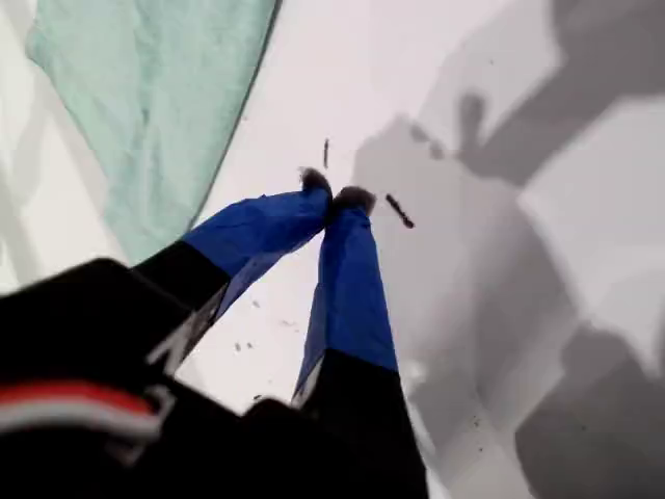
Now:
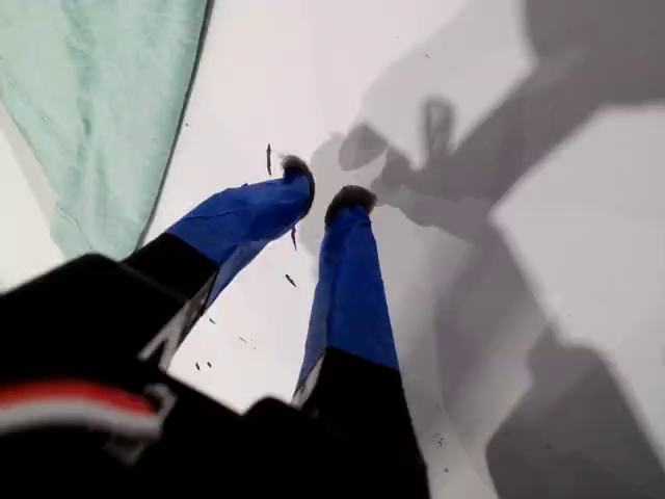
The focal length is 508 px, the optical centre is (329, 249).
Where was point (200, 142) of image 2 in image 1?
[258, 136]
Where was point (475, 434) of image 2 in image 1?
[507, 419]
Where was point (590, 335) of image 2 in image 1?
[626, 329]
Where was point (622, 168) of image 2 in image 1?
out of view
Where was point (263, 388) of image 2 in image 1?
hidden
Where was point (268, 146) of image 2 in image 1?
[326, 140]
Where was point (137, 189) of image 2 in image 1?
[192, 177]
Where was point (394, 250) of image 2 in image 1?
[441, 243]
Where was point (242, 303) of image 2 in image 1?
[287, 287]
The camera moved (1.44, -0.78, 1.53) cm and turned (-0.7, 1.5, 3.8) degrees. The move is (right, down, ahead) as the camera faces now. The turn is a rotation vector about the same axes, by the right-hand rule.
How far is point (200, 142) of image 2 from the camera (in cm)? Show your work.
Match in image 1: (258, 136)
Lens distortion: small
Without the rotation = (258, 136) rotated by (0.7, -1.5, -3.8) degrees = (237, 134)
Disparity in x = 237 - 200 = 37 px
Pixels from centre = 237 - 329 = -92 px
Depth = (focal length * move right - pixels from centre * move ahead) / disparity = (508 * 1.44 - (-92) * 1.53) / 37 = (731.52 - (-140.76)) / 37 = 872.28 / 37 = 23.6 cm
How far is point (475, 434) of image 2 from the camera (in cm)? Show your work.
Match in image 1: (507, 419)
Lens distortion: small
Without the rotation = (507, 419) rotated by (0.7, -1.5, -3.8) degrees = (502, 399)
Disparity in y = 399 - 434 = -35 px
Pixels from centre = 399 - 249 = 150 px
Depth = (focal length * move down - pixels from centre * move ahead) / disparity = (508 * (-0.78) - 150 * 1.53) / (-35) = (-396.24 - 229.5) / (-35) = -625.74 / (-35) = 17.9 cm
